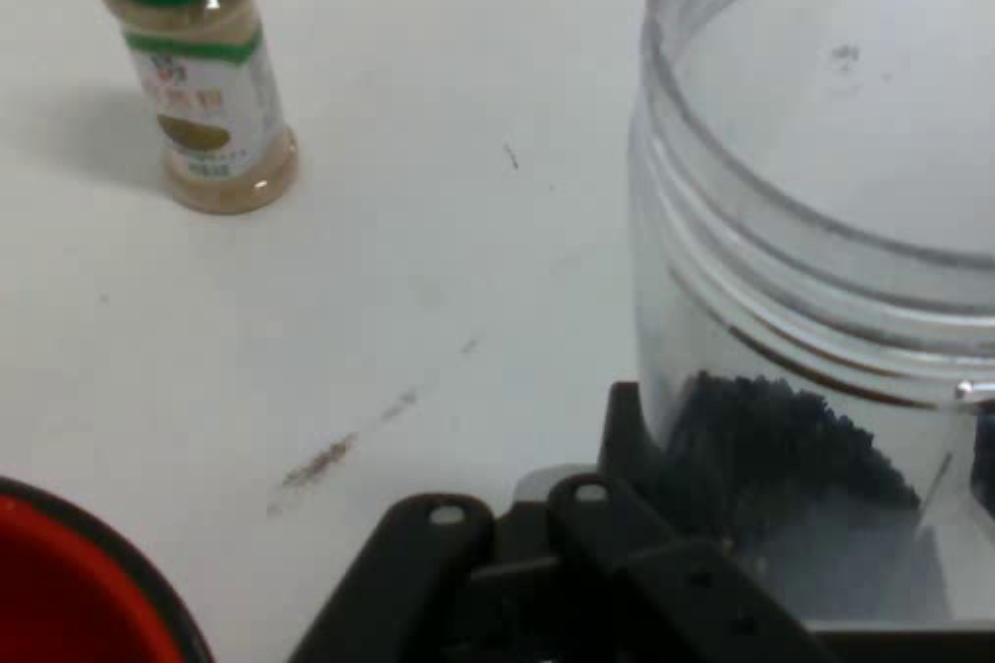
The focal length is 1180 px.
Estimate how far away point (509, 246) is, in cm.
35.0
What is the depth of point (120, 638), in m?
0.227
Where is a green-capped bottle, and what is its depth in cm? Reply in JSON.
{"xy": [189, 22], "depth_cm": 29.6}
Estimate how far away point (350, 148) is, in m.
0.371
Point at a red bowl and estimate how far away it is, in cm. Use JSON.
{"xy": [79, 640], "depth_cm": 24.3}
